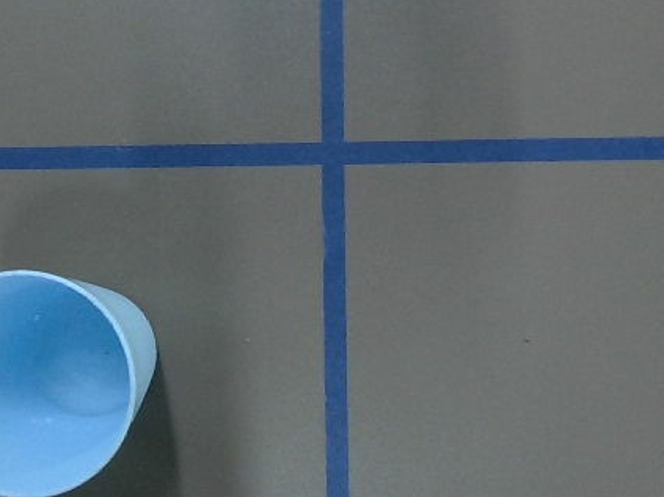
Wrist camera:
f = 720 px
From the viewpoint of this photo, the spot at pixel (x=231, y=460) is 0.32 m away.
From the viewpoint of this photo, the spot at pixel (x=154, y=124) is 0.32 m away.
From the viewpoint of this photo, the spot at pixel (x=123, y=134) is 0.32 m away.
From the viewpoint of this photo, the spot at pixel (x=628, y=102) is 0.33 m away.
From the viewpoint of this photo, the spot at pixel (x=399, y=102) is 0.32 m away.
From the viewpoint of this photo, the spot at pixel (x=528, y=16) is 0.32 m away.
